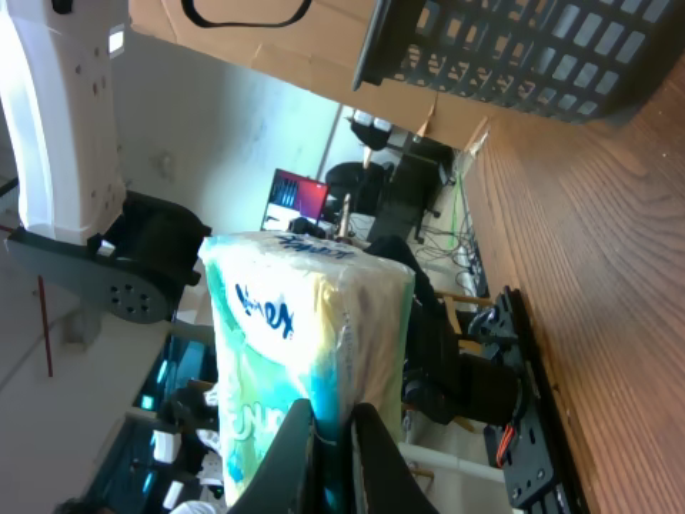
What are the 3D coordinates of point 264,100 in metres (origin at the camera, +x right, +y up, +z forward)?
(-0.750, 1.511, 4.477)

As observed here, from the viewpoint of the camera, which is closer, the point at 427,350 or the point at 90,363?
the point at 427,350

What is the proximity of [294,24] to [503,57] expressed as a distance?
0.509 meters

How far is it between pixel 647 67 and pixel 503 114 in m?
0.417

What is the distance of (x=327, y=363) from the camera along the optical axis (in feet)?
0.264

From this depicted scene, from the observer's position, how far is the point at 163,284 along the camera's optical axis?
36.7 centimetres

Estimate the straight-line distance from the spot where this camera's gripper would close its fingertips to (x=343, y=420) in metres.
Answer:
0.013

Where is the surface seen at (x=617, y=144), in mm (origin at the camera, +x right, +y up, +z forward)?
(286, 116, 473)

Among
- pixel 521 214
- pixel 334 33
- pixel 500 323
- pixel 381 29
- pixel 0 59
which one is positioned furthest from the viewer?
pixel 334 33

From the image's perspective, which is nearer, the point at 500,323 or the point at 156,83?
the point at 500,323

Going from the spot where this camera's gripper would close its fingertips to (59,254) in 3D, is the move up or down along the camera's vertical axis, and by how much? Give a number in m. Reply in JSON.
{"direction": "up", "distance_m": 0.036}

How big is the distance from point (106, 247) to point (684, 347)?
43.7cm

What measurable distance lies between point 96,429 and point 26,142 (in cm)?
497.3

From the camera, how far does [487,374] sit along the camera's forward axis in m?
0.449

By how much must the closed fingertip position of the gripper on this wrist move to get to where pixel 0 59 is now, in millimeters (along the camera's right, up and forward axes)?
(-198, 148, 172)

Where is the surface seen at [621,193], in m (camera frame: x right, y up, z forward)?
(0.271, 0.062, 0.442)

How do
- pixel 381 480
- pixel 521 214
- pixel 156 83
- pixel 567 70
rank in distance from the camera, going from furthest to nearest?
pixel 156 83
pixel 521 214
pixel 567 70
pixel 381 480

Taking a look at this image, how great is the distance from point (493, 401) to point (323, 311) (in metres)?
0.414

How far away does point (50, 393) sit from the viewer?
4.473m

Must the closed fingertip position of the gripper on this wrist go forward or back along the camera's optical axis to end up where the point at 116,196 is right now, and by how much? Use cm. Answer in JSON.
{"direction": "forward", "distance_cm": 27.5}

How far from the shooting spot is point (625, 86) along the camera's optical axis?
0.432m

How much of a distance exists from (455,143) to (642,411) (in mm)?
674

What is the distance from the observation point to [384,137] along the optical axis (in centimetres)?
147.1

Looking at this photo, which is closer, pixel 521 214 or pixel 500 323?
pixel 500 323

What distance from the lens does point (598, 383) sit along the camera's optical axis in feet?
1.294

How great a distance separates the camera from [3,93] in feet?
0.924

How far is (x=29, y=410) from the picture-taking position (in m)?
4.285
